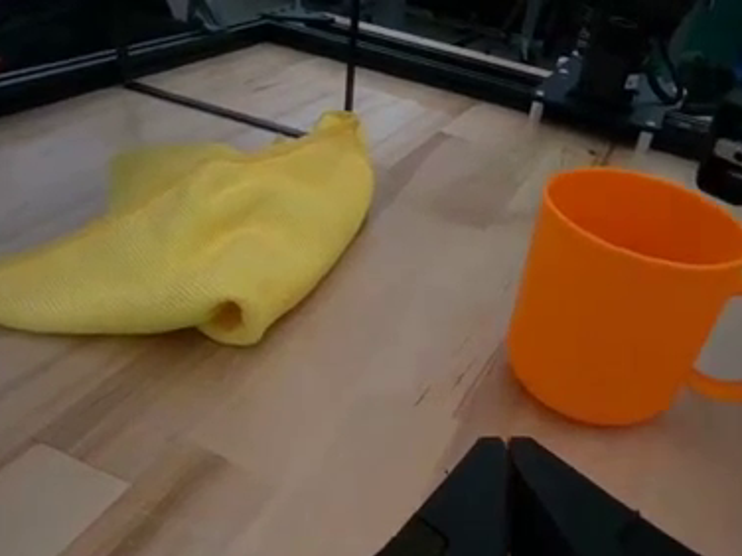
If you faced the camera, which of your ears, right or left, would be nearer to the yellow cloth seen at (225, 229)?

right

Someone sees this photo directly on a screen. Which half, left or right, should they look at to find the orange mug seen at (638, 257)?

right

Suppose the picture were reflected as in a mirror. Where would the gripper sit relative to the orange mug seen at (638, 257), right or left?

right

